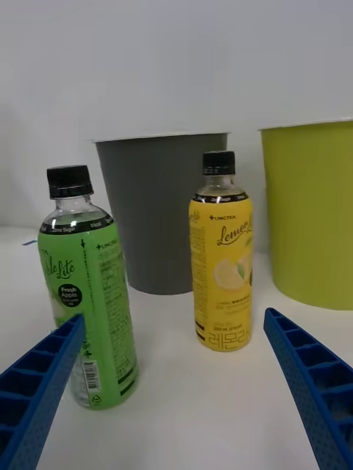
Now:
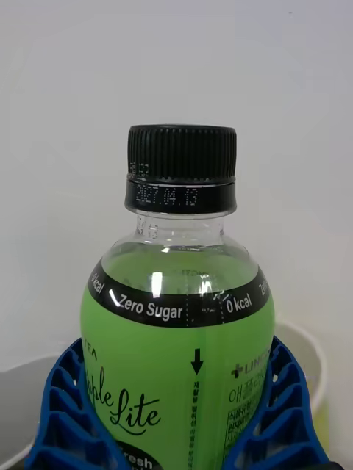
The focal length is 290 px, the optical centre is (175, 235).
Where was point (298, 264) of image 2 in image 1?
out of view
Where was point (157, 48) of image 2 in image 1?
out of view
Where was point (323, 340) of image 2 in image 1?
out of view
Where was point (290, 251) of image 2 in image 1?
out of view
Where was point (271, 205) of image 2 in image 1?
out of view
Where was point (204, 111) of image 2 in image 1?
out of view
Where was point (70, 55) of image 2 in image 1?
out of view
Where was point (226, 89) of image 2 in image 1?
out of view
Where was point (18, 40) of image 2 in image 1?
out of view
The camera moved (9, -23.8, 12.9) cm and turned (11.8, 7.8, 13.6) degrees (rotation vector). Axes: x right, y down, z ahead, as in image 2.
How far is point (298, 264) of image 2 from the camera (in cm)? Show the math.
Match in image 1: out of view, so can't triangulate
Depth ≈ 33.1 cm
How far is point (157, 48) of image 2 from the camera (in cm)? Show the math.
Match in image 1: out of view, so can't triangulate
Depth ≈ 32.4 cm
